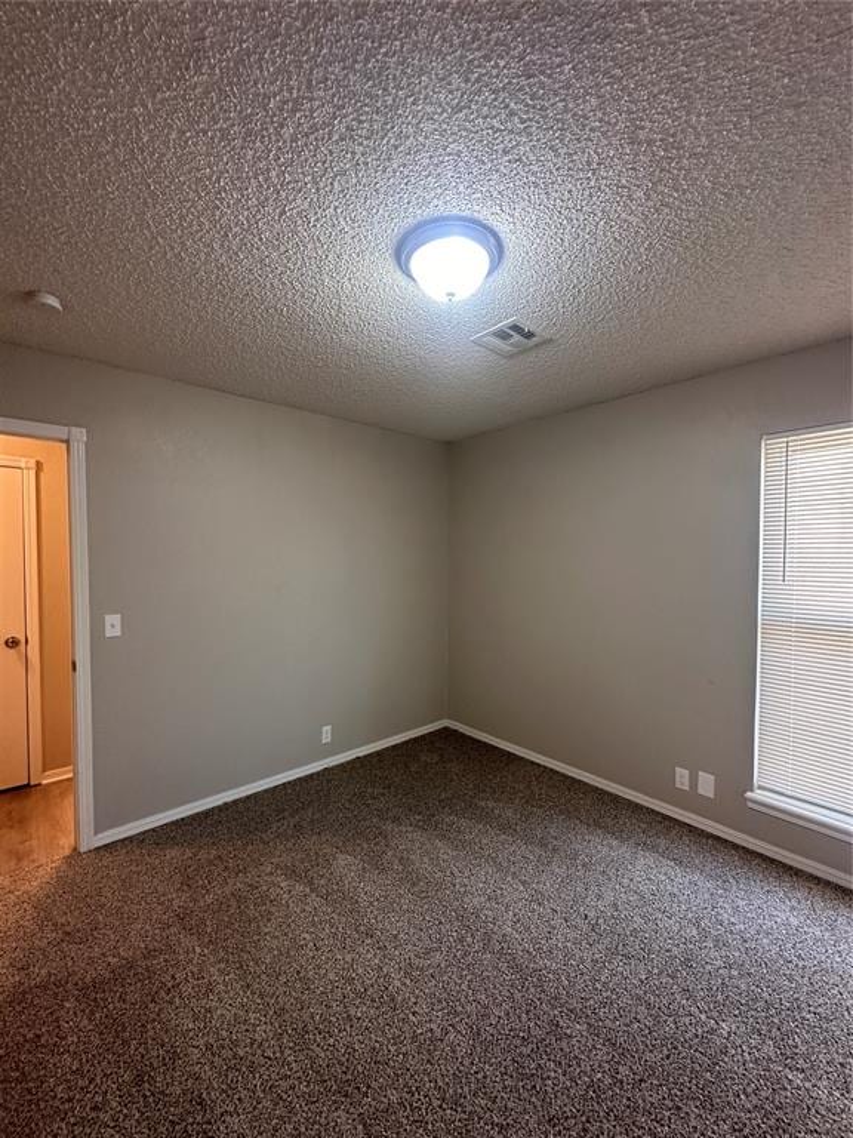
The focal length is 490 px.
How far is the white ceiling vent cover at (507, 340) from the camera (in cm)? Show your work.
Edges: (472, 339), (550, 339)
Real span ≈ 36.0 cm
Span in pixels = 550 - 472 = 78 px
Distance = focal length * real span / span in pixels = 490 * 36.0 / 78 = 226.2 cm
